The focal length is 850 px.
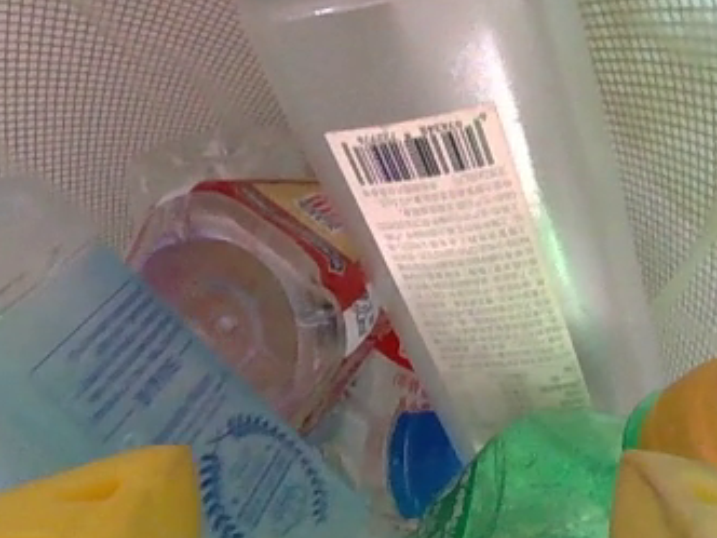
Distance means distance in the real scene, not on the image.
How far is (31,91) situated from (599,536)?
190 millimetres

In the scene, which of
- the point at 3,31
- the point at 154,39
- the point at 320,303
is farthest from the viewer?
the point at 154,39

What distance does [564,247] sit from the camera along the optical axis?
176 mm

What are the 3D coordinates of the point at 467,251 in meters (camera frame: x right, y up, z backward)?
(0.022, 0.004, -0.172)

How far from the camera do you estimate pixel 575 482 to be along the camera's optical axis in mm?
167

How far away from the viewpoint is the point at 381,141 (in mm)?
158

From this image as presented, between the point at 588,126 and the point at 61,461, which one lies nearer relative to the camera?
the point at 61,461

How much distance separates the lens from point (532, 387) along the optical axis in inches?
7.59

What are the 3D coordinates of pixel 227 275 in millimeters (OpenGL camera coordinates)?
(-30, -1, -196)

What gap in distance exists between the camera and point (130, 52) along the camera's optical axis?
0.833ft

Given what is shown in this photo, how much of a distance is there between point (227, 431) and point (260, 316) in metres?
0.037

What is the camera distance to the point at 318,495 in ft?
0.556

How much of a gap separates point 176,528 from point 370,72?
9.1 cm

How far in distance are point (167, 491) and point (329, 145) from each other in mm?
89

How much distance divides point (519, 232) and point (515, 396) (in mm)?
45

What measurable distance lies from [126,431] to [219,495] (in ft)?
0.066

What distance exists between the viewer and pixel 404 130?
15.6 centimetres

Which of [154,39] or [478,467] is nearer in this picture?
[478,467]

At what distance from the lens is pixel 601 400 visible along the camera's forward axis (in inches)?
7.67

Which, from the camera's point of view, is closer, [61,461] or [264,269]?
[61,461]

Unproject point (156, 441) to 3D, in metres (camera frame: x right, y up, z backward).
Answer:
(-0.035, -0.030, -0.154)

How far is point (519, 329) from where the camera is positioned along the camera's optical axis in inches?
7.24

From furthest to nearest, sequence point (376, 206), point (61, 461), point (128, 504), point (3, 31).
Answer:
1. point (3, 31)
2. point (376, 206)
3. point (61, 461)
4. point (128, 504)
